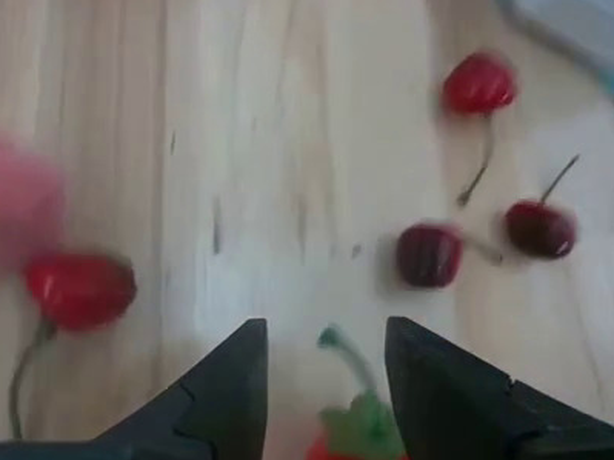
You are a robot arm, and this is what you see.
the small red cherry @ 82,286 width, estimated: 2 cm
depth to the small red cherry @ 82,286: 11 cm
